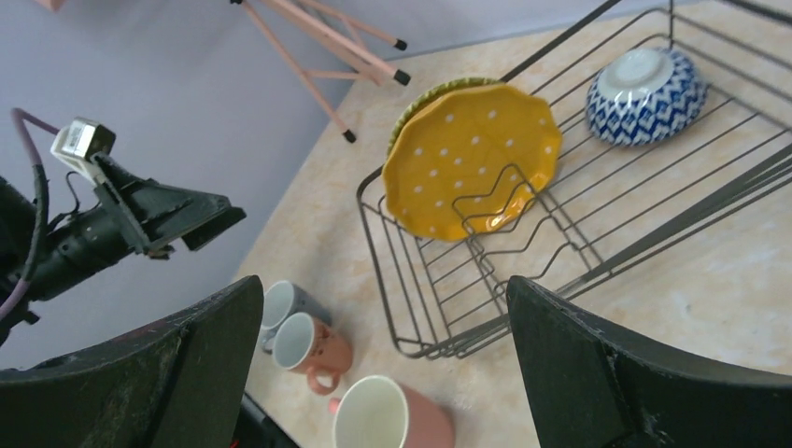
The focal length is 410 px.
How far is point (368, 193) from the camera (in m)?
0.69
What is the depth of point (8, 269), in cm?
36.8
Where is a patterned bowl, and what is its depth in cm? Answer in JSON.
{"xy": [647, 91], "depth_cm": 39.6}
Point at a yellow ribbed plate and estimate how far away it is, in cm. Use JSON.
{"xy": [485, 128], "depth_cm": 40.6}
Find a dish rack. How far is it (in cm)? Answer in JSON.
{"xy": [595, 226], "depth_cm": 43.1}
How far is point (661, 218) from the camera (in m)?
0.40
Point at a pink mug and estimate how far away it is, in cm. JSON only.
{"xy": [388, 417], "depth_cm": 39.5}
